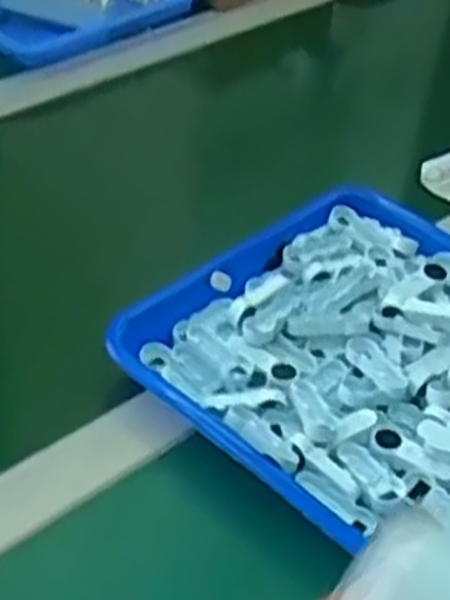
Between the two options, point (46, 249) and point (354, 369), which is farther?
point (46, 249)

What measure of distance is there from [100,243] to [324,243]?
21.84 inches

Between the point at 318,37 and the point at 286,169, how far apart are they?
0.198m

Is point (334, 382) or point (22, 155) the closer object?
point (334, 382)

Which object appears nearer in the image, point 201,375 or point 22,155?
point 201,375

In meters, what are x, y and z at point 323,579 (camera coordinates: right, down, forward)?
(0.052, 0.148, 0.520)

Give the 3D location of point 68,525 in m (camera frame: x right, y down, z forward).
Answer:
(-0.082, 0.118, 0.516)

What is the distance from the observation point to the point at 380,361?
59.0cm

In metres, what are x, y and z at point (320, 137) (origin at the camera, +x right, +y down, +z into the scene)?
(0.115, -0.196, 1.193)

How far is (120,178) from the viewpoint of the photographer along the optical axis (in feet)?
3.608

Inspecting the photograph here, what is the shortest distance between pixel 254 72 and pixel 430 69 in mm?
447

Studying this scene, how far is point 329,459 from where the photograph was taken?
535mm

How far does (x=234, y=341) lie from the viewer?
595 millimetres

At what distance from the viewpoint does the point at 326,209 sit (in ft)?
2.221

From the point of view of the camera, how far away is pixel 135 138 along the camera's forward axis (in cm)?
106.0

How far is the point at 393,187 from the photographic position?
1342 millimetres

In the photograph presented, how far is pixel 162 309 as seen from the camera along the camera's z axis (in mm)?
597

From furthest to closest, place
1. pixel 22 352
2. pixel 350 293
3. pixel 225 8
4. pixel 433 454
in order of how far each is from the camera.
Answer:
pixel 22 352
pixel 225 8
pixel 350 293
pixel 433 454

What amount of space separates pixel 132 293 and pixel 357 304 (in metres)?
0.642

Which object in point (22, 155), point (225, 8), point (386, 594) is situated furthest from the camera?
point (22, 155)

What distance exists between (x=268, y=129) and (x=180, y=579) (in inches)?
28.52

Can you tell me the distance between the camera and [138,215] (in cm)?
115.2

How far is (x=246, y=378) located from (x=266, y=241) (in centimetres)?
11.9
